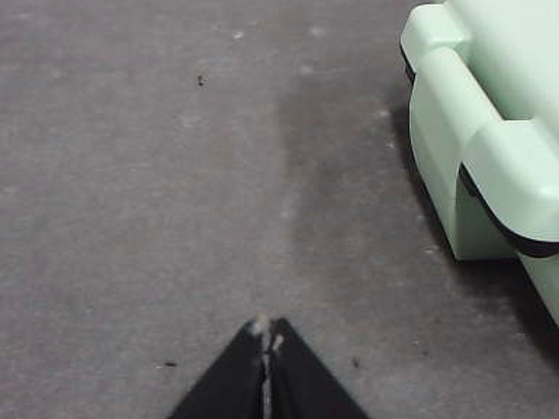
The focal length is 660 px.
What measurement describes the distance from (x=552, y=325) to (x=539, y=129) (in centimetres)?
8.5

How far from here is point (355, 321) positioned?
0.910 ft

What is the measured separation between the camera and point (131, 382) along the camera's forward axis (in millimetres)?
252

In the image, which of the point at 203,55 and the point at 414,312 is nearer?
the point at 414,312

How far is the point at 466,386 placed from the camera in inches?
9.90

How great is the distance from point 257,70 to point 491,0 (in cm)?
18.2

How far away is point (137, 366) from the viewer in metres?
0.26

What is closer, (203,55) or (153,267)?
(153,267)

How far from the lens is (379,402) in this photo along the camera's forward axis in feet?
0.81

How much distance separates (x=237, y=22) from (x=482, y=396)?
37.7 centimetres

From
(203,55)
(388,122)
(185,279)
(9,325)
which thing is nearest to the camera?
(9,325)

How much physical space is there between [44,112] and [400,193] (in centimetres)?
22.8

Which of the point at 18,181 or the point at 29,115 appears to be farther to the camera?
the point at 29,115

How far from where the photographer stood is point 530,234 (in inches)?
8.89

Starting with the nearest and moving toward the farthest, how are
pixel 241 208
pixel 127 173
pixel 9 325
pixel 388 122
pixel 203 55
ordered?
pixel 9 325 → pixel 241 208 → pixel 127 173 → pixel 388 122 → pixel 203 55

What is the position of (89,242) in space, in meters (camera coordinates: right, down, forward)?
(-0.091, 0.016, 0.315)

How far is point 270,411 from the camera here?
0.377ft

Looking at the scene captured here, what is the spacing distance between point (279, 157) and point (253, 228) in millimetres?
65

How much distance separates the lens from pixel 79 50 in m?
0.49

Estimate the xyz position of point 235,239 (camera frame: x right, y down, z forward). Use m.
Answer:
(-0.021, 0.015, 0.318)

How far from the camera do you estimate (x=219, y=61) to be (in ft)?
1.56

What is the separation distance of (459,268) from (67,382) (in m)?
0.17

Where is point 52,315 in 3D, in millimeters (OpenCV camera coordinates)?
(-95, 45, 278)
